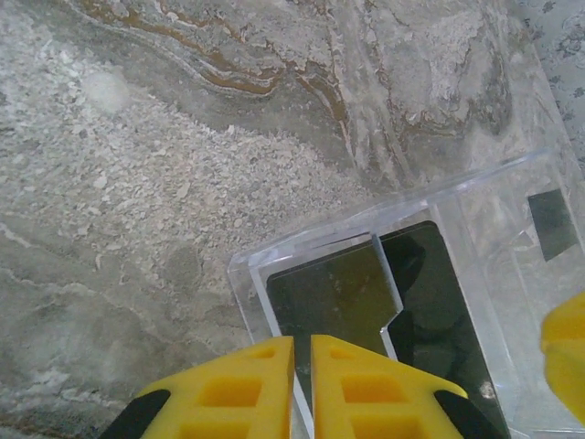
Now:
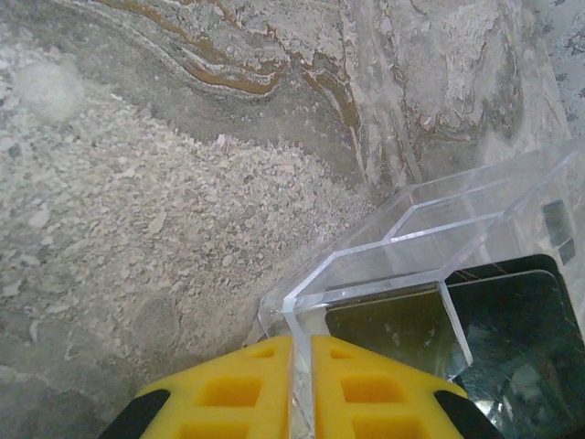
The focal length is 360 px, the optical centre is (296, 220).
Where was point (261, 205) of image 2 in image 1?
[265, 181]
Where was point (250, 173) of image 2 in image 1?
[255, 156]
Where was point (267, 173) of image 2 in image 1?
[269, 156]
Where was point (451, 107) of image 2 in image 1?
[435, 105]
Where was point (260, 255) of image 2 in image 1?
[264, 220]
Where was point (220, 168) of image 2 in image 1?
[231, 151]
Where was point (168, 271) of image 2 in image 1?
[192, 227]
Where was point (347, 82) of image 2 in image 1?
[336, 84]
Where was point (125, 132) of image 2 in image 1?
[158, 121]
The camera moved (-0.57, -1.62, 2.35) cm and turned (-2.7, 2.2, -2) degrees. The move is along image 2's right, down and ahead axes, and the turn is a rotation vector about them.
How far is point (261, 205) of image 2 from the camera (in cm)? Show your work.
Match in image 1: (265, 181)
Lens distortion: small
With the camera's turn undone = (265, 181) rotated by (2.7, -2.2, 2) degrees = (252, 162)
Disparity in y = 162 - 205 = -43 px
Pixels from centre = 162 - 220 = -58 px
Depth = (focal length · move down - pixels from centre · move ahead) / disparity = (360 · (-1.62) - (-58) · 2.35) / (-43) = (-583.2 - (-136.3)) / (-43) = -446.9 / (-43) = 10.4 cm
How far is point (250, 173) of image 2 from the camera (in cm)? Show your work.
Match in image 1: (255, 156)
Lens distortion: small
With the camera's turn undone = (255, 156) rotated by (2.7, -2.2, 2) degrees = (243, 136)
Disparity in y = 136 - 173 = -37 px
Pixels from centre = 136 - 220 = -84 px
Depth = (focal length · move down - pixels from centre · move ahead) / disparity = (360 · (-1.62) - (-84) · 2.35) / (-37) = (-583.2 - (-197.4)) / (-37) = -385.8 / (-37) = 10.4 cm
